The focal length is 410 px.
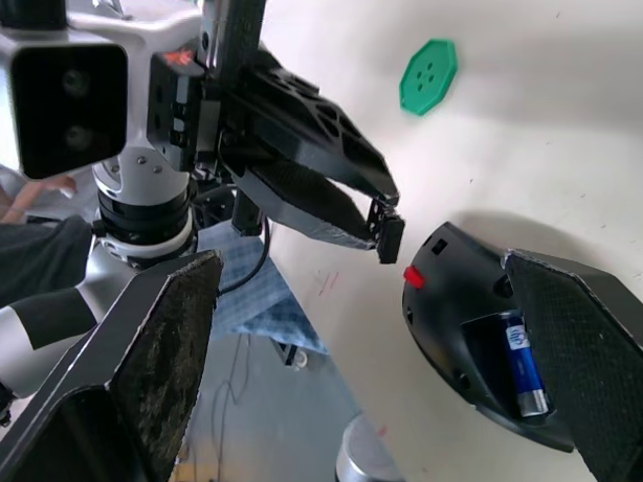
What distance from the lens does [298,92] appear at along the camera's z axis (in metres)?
0.13

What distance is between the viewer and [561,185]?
16.7 centimetres

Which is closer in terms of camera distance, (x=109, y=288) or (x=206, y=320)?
(x=206, y=320)

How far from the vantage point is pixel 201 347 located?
0.280 feet

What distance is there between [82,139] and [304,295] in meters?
0.23

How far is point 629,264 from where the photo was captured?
14.1 cm

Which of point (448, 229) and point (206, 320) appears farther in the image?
point (448, 229)

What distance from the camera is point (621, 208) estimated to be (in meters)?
0.15

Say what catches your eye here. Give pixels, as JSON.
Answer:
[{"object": "blue cylindrical battery", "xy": [519, 362]}]

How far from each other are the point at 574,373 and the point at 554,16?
0.18m

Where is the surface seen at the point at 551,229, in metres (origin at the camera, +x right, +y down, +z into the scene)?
(0.095, -0.005, 0.168)

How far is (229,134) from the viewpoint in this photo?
144mm

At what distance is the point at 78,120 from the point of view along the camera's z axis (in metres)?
0.13

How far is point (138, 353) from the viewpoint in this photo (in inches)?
2.40

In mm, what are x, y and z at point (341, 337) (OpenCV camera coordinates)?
(14, 66, 281)

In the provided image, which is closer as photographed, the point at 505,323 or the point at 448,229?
the point at 505,323

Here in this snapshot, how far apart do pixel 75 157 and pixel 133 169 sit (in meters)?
0.10
